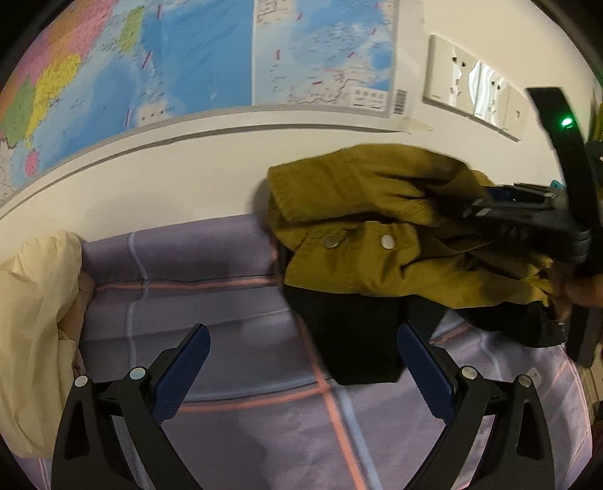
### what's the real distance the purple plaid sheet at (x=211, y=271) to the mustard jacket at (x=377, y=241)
about 0.18 m

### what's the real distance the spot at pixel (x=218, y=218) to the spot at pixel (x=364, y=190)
about 0.16 m

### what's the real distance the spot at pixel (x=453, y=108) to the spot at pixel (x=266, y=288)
about 0.33 m

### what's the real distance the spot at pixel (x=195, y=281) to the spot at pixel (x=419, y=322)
about 0.24 m

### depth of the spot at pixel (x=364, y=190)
about 0.17 m

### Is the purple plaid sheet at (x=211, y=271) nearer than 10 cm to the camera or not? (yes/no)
no

